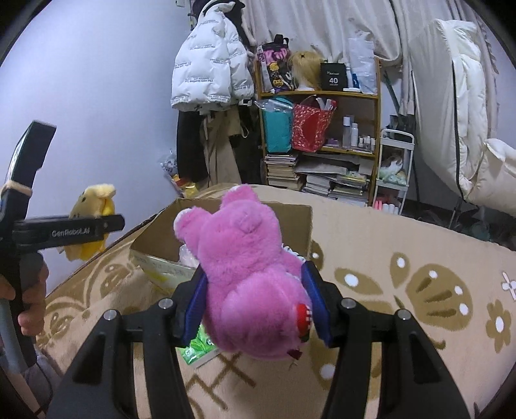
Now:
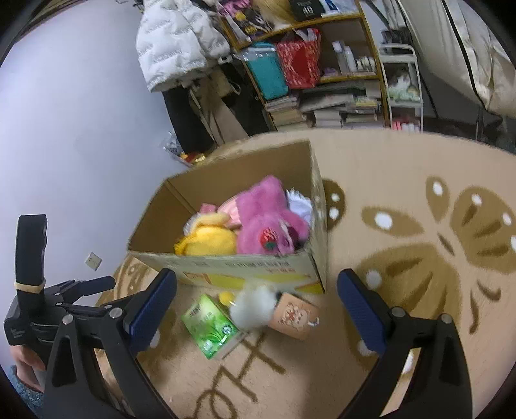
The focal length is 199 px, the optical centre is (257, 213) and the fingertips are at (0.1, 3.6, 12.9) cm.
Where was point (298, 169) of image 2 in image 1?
[297, 227]
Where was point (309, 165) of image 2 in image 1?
[308, 227]
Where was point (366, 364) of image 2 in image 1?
[326, 385]
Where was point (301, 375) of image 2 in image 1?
[270, 390]
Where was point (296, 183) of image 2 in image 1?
[290, 239]
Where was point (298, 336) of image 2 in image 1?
[271, 357]
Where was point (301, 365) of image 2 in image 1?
[270, 382]
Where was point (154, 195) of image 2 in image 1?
[164, 208]
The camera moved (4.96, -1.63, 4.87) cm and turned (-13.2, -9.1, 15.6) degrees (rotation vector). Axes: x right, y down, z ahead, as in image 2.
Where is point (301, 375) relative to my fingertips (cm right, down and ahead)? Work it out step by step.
Same point in image 1: (270, 390)
Lens distortion: too large to triangulate
Depth by eye ≈ 15.4 cm
Right of the camera ≈ 4.6 cm
Down from the camera ≈ 16.9 cm
Offset = (right, down, depth) - fingertips = (4.6, 16.9, 15.4) - (0.1, 3.6, 12.9) = (4.5, 13.3, 2.5) cm
Between the fingers? no
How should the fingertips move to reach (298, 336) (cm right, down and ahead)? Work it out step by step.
Same point in image 1: (271, 357)
Lens distortion: too large to triangulate
Depth by eye ≈ 17.9 cm
Right of the camera ≈ 4.4 cm
Down from the camera ≈ 13.1 cm
Offset = (right, down, depth) - fingertips = (4.4, 13.1, 17.9) - (0.1, 3.6, 12.9) = (4.3, 9.5, 5.0) cm
Between the fingers? no
